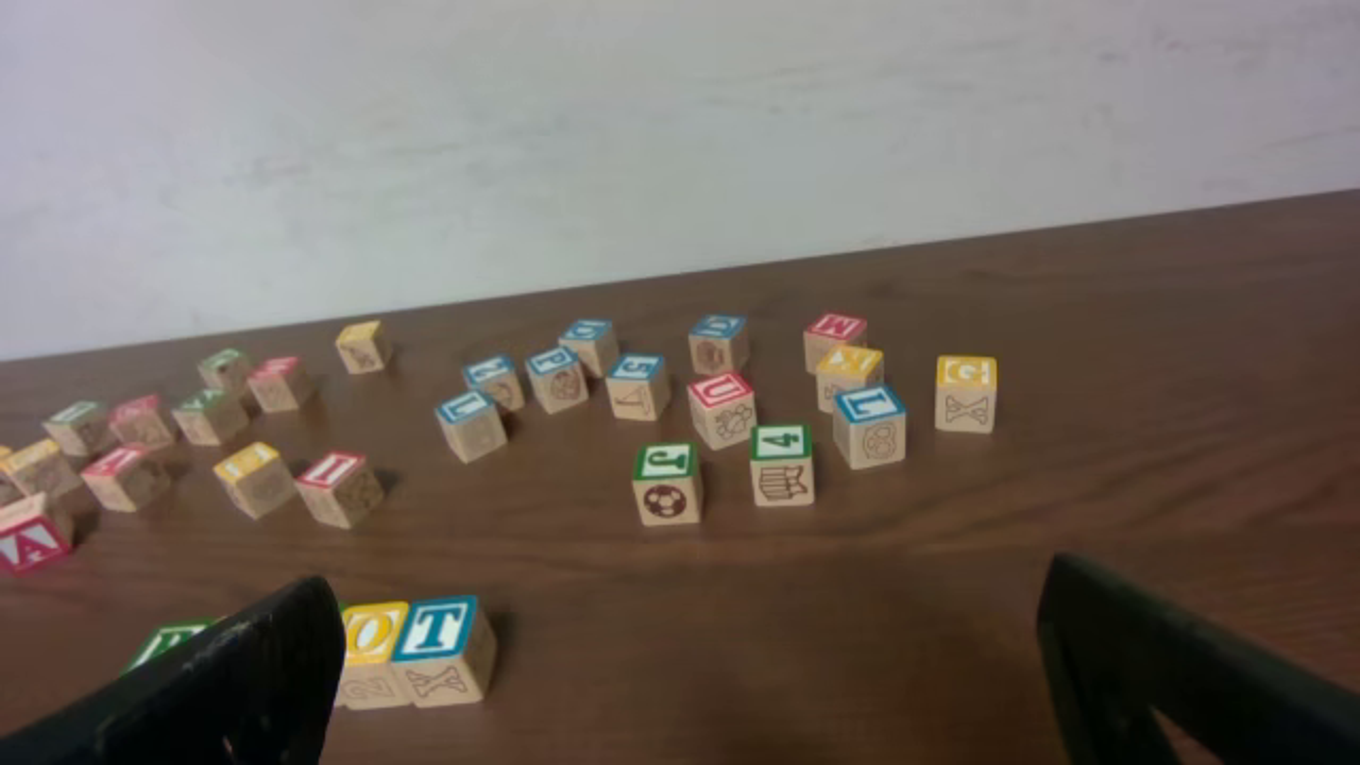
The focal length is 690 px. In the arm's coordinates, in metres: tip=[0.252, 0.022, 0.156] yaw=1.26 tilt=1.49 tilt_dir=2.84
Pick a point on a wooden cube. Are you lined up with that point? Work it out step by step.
Wooden cube: at (447, 647)
Where the gripper would land if lowered vertically: below the picture
Gap right in the picture: about -0.112 m
Gap up in the picture: about 0.116 m
Picture right, in the arm's axes = (cos(yaw), sin(yaw)) = (cos(1.26), sin(1.26)) = (0.306, 0.952)
Picture up, in the arm's axes = (-sin(yaw), cos(yaw)) = (-0.952, 0.306)
Move = gap right * picture right + gap up * picture up = -0.112 * (0.306, 0.952) + 0.116 * (-0.952, 0.306) = (-0.145, -0.071) m
Goal = tip + move = (0.252, 0.022) + (-0.145, -0.071) = (0.107, -0.049) m
Length of the move = sqrt((-0.145)^2 + (-0.071)^2) = 0.161 m
Lined up (within 0.02 m)? 0.161 >= 0.02, so no
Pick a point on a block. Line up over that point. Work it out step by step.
Block: at (668, 481)
Where the gripper would land if lowered vertically: below the picture
Gap right in the picture: about -0.025 m
Gap up in the picture: about 0.204 m
Picture right, in the arm's axes = (cos(yaw), sin(yaw)) = (cos(1.26), sin(1.26)) = (0.306, 0.952)
Picture up, in the arm's axes = (-sin(yaw), cos(yaw)) = (-0.952, 0.306)
Move = gap right * picture right + gap up * picture up = -0.025 * (0.306, 0.952) + 0.204 * (-0.952, 0.306) = (-0.202, 0.039) m
Goal = tip + move = (0.252, 0.022) + (-0.202, 0.039) = (0.050, 0.061) m
Length of the move = sqrt((-0.202)^2 + 0.039^2) = 0.206 m
Lined up to begin with (within 0.02 m)? 0.206 >= 0.02, so no
